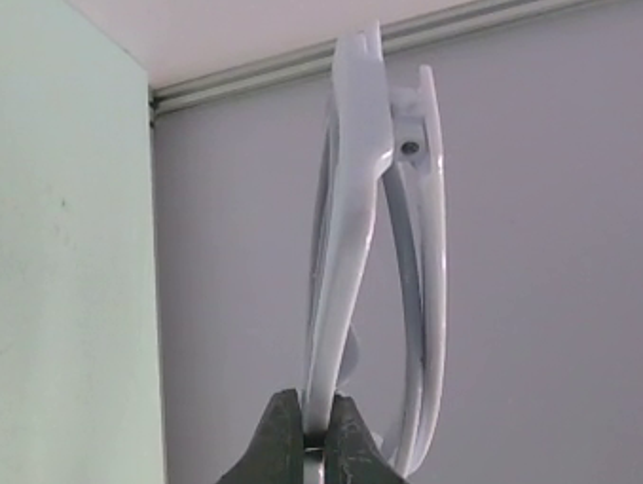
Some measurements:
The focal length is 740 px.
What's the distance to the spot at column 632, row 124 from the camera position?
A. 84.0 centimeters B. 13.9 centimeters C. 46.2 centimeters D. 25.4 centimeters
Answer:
A. 84.0 centimeters
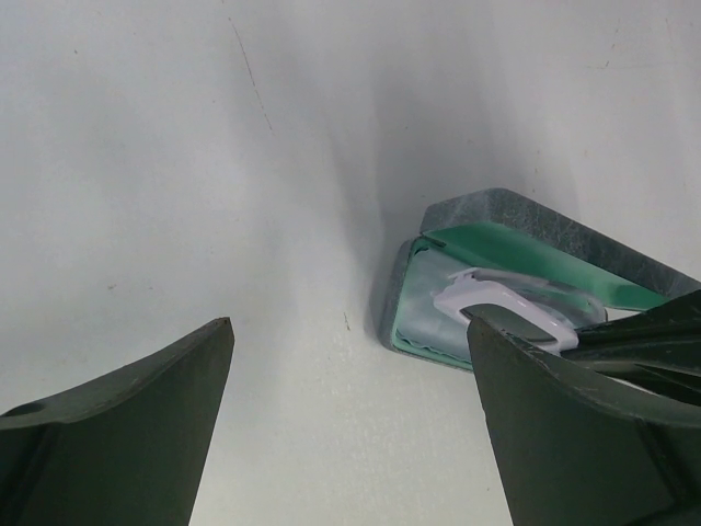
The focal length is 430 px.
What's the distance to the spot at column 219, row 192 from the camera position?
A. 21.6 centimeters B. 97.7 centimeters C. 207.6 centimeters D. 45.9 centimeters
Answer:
A. 21.6 centimeters
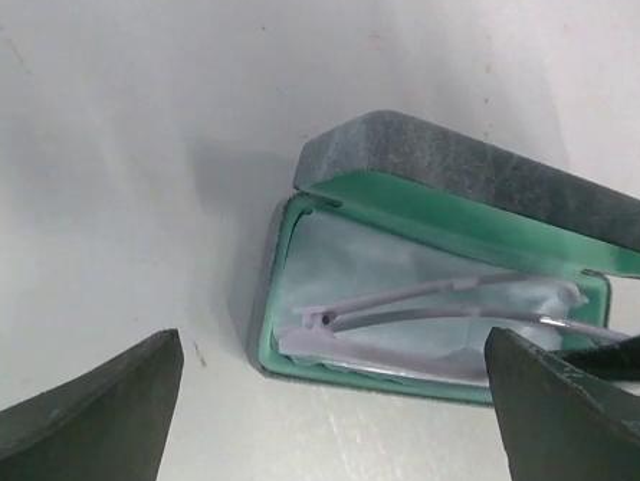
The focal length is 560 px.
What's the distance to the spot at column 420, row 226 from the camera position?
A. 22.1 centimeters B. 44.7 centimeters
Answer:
A. 22.1 centimeters
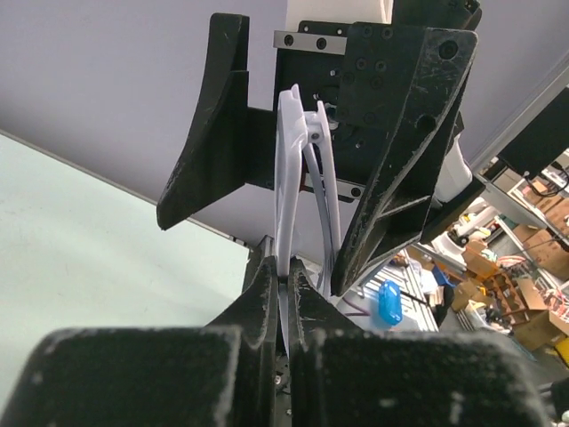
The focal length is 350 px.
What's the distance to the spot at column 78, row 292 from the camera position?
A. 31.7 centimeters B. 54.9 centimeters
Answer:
B. 54.9 centimeters
